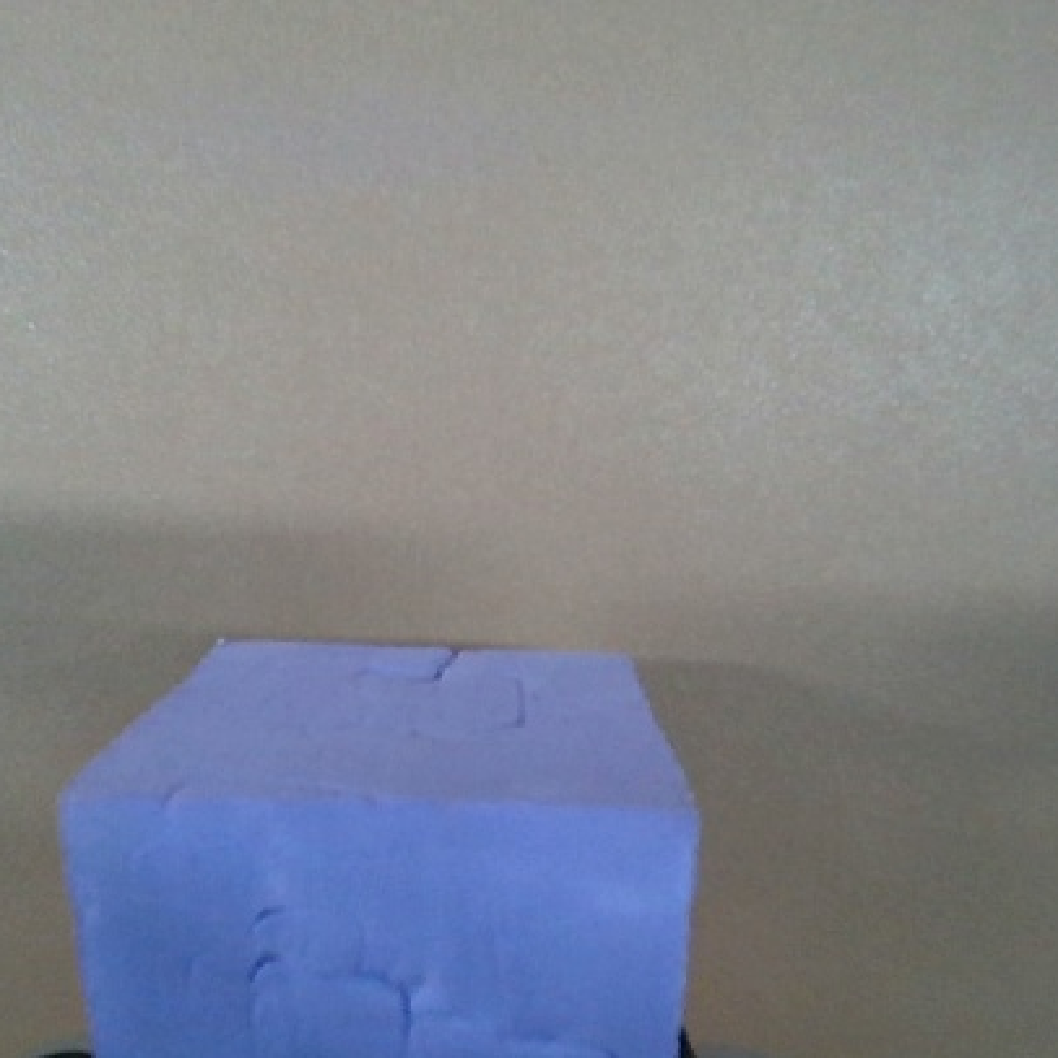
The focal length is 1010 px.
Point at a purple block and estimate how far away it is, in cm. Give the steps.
Pixel: (383, 877)
Edge pixels: (68, 872), (689, 894)
Apparent span = sqrt((689 - 68)^2 + (894 - 872)^2) = 621 px
True span: about 6.6 cm
Depth = focal length * true span / apparent span = 1010 * 6.6 / 621 = 10.7 cm
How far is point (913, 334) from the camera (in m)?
0.174
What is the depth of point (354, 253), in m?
0.174
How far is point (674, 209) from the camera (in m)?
0.172
